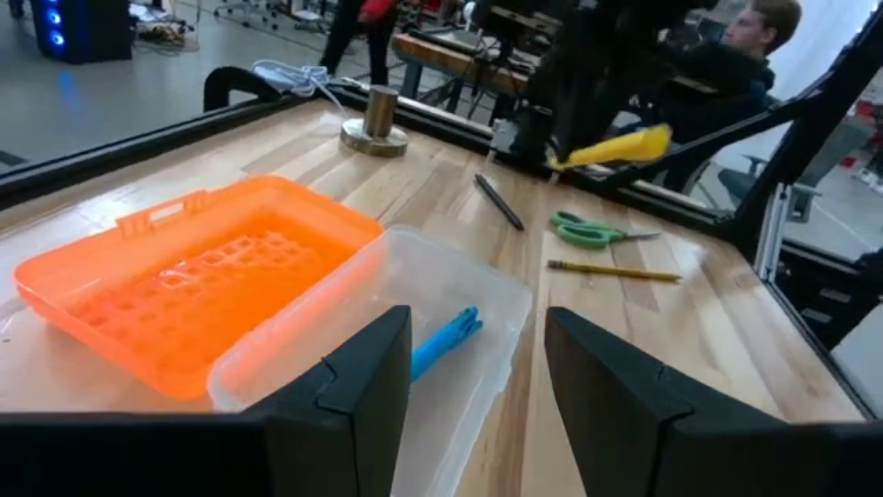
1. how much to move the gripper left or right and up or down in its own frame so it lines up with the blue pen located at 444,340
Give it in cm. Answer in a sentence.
The sideways and vertical offset from the gripper's axis to the blue pen located at 444,340 is 1.1 centimetres to the left and 11.2 centimetres down.
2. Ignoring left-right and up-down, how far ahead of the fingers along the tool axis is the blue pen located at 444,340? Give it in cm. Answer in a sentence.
In the pointing direction, the distance still to close between the jaws and the blue pen located at 444,340 is 18.2 centimetres.
